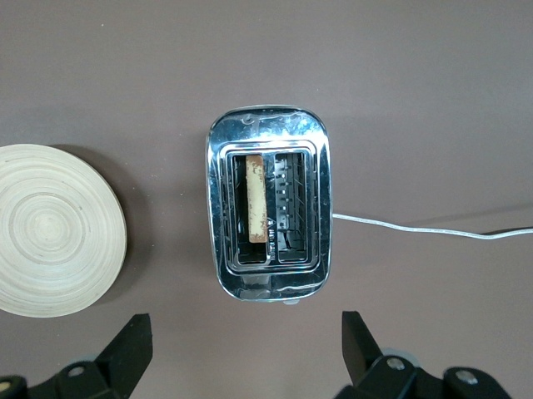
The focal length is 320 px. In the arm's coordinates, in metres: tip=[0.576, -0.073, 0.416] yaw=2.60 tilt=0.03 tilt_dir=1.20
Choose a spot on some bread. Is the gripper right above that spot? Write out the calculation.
Bread: pixel (256, 208)
Going straight down, the gripper lands at: (256, 221)
Offset right in the image ≈ 0.001 m
Offset up in the image ≈ 0.016 m
Image right, in the arm's axes = (cos(yaw), sin(yaw)) = (cos(2.60), sin(2.60)) = (-0.857, 0.516)
Image up, in the arm's axes = (-sin(yaw), cos(yaw)) = (-0.516, -0.857)
Move = offset right × image right + offset up × image up = 0.001 × (-0.857, 0.516) + 0.016 × (-0.516, -0.857) = (-0.009, -0.013) m
New position = tip + move = (0.576, -0.073) + (-0.009, -0.013) = (0.567, -0.086) m
Distance to move = √((-0.009)² + (-0.013)²) = 0.016 m
Lined up (within 0.02 m)? 0.016 < 0.02, so yes
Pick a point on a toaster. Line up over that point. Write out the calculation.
Toaster: pixel (269, 165)
Going straight down, the gripper lands at: (256, 221)
Offset right in the image ≈ 0.016 m
Offset up in the image ≈ 0.066 m
Image right, in the arm's axes = (cos(yaw), sin(yaw)) = (cos(2.60), sin(2.60)) = (-0.857, 0.516)
Image up, in the arm's axes = (-sin(yaw), cos(yaw)) = (-0.516, -0.857)
Move = offset right × image right + offset up × image up = 0.016 × (-0.857, 0.516) + 0.066 × (-0.516, -0.857) = (-0.048, -0.048) m
New position = tip + move = (0.576, -0.073) + (-0.048, -0.048) = (0.528, -0.121) m
Distance to move = √((-0.048)² + (-0.048)²) = 0.068 m
Lined up before the move (within 0.02 m)? 0.068 ≥ 0.02, so no
